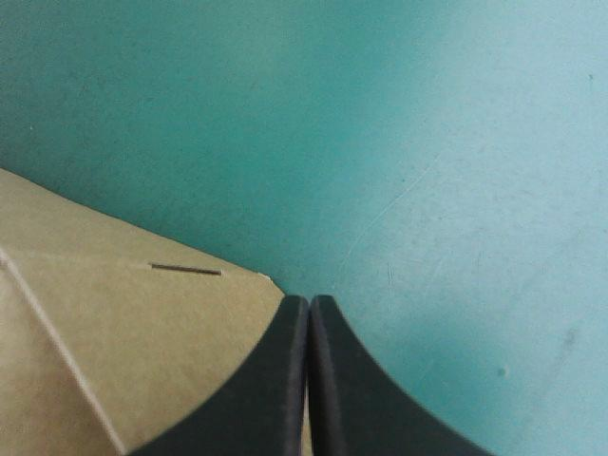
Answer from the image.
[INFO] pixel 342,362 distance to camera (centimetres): 8.6
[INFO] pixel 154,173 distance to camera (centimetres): 33.0
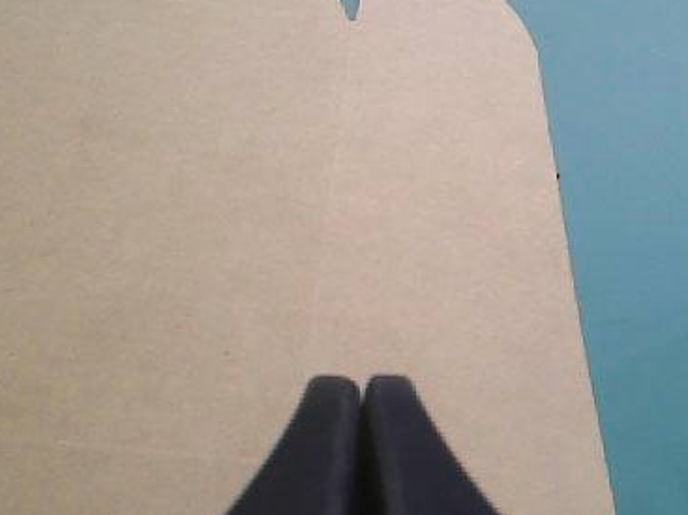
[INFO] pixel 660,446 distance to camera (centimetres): 32.5
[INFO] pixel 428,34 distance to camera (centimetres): 49.2
